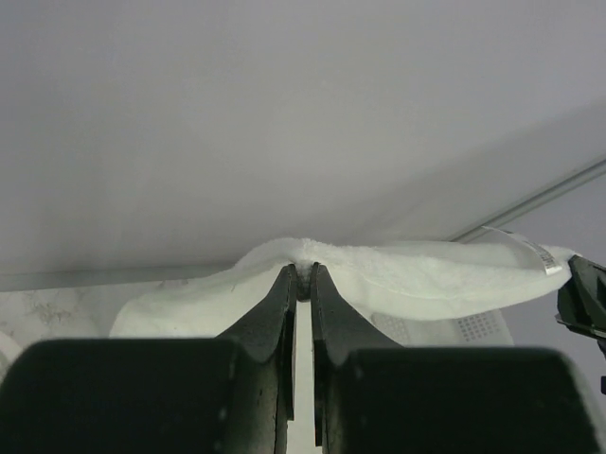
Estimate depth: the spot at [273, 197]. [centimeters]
Its depth is about 42.3 centimeters.

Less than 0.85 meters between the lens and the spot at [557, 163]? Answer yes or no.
Yes

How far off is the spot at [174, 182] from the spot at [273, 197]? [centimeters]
11.8 centimeters

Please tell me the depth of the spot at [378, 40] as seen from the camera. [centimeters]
Maybe 26.3 centimeters.

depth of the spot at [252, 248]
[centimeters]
Looks like 54.6 centimeters.

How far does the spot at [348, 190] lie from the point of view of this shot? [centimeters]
Somewhere near 47.2 centimeters.

